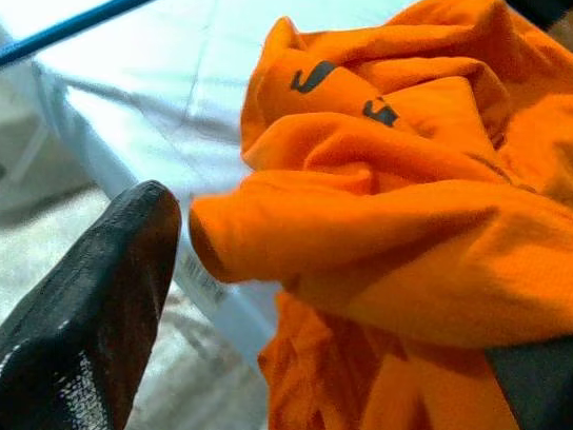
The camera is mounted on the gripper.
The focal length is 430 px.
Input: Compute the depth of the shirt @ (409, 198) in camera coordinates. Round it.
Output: Along the camera's viewing axis, the shirt @ (409, 198) is 8 cm out.
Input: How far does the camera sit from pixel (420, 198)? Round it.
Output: Relative to the camera, pixel (420, 198) sits at a depth of 8 cm.
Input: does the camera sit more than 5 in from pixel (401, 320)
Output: no
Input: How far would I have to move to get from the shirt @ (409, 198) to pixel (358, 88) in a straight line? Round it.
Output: The real-world distance between the shirt @ (409, 198) and pixel (358, 88) is approximately 8 cm.
